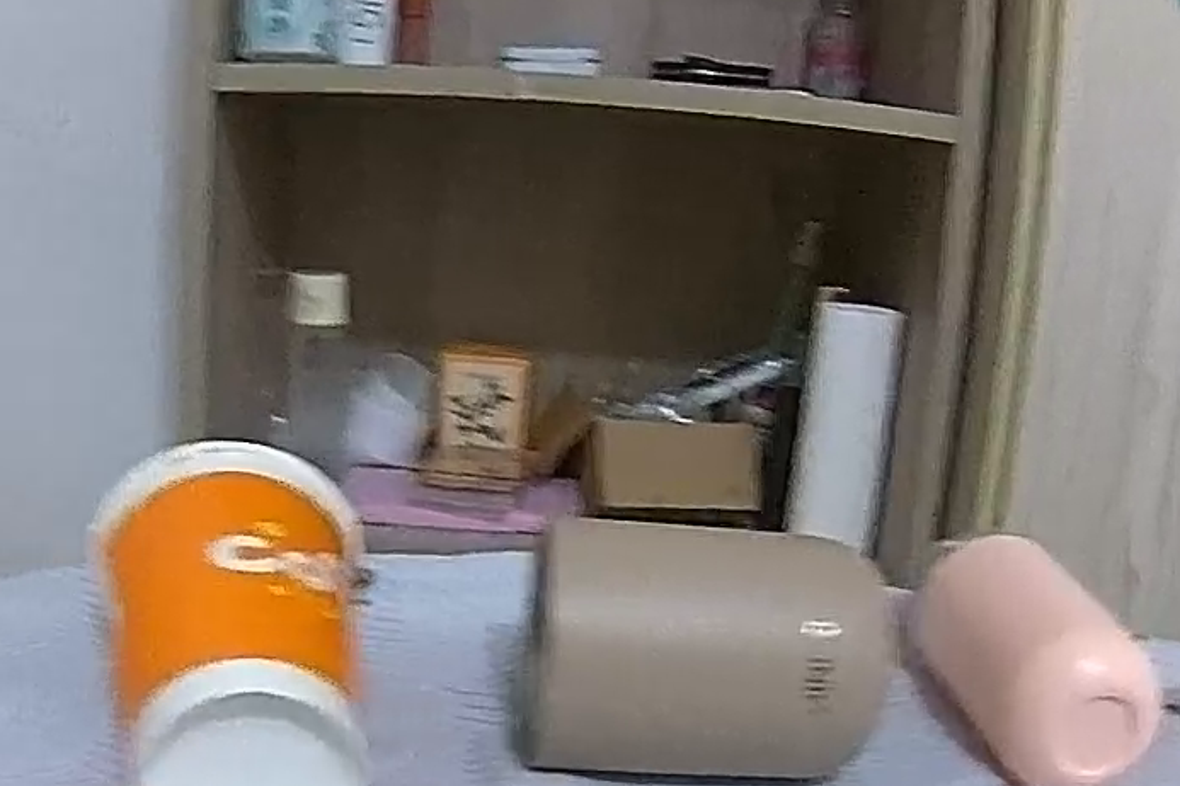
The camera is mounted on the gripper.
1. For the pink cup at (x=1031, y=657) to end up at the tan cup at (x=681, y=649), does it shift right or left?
left
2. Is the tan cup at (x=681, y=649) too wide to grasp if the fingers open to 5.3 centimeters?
yes
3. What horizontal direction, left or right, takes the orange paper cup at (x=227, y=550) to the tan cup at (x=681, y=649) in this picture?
right
